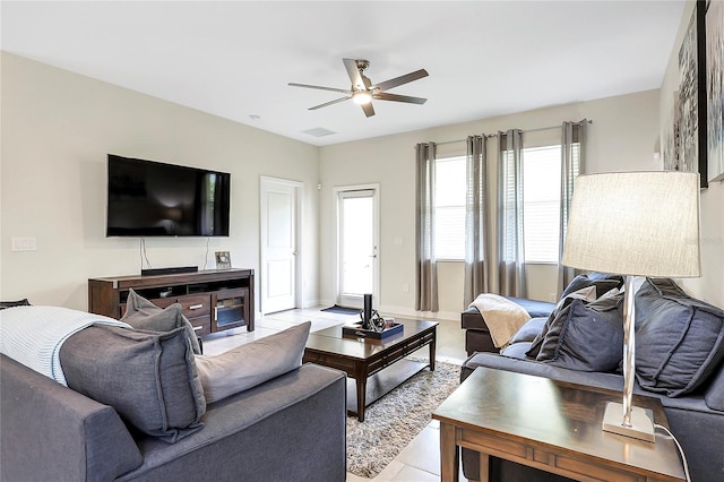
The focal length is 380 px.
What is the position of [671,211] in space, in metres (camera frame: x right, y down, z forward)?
(0.79, -0.08, 0.98)

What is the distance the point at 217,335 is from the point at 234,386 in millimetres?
3711

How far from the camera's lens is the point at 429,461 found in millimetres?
2008

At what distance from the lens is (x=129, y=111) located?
414cm

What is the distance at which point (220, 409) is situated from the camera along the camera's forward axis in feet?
3.90

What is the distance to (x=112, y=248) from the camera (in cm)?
403

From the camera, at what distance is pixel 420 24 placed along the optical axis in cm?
289

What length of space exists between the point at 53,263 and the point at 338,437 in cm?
351

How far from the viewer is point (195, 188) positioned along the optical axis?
181 inches

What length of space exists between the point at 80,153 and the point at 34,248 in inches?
39.3

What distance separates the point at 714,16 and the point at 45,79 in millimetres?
4895

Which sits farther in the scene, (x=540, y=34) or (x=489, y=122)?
(x=489, y=122)

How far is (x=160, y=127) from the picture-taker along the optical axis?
4410 mm

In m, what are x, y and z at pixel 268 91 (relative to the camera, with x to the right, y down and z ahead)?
(-1.01, -1.63, 4.18)

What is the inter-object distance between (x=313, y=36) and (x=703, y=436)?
325 cm

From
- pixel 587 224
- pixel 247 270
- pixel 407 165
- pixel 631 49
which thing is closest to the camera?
pixel 587 224

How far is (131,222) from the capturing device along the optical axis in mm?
3998

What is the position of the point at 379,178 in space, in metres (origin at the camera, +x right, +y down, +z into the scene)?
(0.28, -1.00, 6.10)

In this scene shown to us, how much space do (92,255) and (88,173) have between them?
82 cm

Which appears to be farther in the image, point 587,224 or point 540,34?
point 540,34

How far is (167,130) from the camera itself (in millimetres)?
4492

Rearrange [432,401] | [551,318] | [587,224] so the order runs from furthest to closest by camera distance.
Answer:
[432,401]
[551,318]
[587,224]
